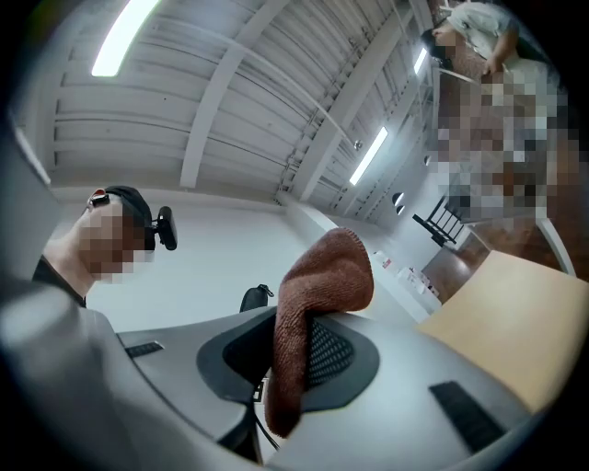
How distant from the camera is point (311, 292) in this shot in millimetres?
83

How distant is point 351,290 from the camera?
8.5 cm

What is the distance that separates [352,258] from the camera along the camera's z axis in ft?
0.311
